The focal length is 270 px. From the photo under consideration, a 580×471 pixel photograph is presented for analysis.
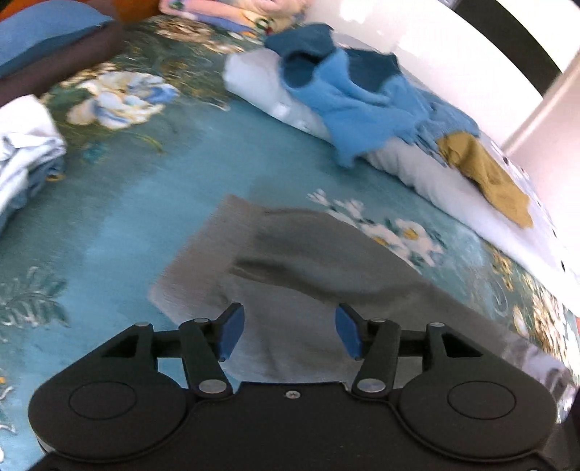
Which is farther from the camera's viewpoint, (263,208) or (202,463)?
(263,208)

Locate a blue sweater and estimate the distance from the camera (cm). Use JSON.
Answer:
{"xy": [355, 105], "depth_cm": 37.3}

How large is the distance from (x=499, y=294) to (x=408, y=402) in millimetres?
532

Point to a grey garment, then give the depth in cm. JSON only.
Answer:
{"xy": [308, 275], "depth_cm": 24.1}

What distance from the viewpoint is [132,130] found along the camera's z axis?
310 mm

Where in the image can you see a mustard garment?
(489, 174)

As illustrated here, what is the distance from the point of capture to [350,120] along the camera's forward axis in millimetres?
374

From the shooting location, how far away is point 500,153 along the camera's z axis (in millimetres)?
1098

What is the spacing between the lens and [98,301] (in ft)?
0.61

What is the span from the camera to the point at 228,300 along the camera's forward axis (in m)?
0.19

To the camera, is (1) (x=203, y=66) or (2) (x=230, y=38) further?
(2) (x=230, y=38)

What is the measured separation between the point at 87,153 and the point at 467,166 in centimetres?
72.7

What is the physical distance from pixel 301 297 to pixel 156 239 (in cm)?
15.2

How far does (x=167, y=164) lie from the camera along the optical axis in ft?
0.99

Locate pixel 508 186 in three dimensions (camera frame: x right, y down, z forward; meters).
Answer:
(0.548, -0.142, 0.525)

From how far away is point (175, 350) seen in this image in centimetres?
8.5

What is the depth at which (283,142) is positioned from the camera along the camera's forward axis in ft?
1.34

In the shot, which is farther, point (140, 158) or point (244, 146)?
point (244, 146)

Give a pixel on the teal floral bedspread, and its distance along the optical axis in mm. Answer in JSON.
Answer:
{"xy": [120, 217], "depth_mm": 238}

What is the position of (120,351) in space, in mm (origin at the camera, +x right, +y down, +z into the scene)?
(-59, 37, 72)

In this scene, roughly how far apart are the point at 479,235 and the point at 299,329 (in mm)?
508
